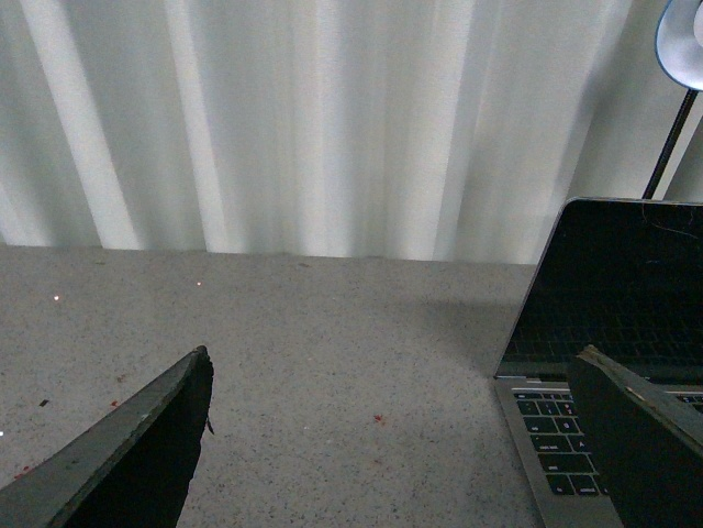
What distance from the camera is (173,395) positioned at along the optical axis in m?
0.079

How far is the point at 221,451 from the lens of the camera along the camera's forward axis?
0.358m

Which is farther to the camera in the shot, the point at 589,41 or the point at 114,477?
the point at 589,41

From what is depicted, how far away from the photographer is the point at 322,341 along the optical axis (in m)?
0.481

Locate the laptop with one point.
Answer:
(599,318)

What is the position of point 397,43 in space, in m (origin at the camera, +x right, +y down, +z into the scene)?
(0.053, -0.261, 0.501)

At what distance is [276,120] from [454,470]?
1.463ft

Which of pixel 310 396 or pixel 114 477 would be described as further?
pixel 310 396

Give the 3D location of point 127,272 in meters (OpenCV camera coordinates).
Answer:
(-0.298, 0.002, 0.583)

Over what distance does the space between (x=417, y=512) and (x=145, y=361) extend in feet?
0.979

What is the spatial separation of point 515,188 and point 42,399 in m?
0.598

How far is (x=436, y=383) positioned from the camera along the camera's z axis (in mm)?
436

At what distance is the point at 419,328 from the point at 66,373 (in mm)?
368

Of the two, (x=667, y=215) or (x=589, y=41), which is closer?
(x=667, y=215)

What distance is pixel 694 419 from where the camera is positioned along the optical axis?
0.076 metres

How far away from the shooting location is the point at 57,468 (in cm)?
6.3

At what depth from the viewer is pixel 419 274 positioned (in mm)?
612

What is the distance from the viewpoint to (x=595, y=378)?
91mm
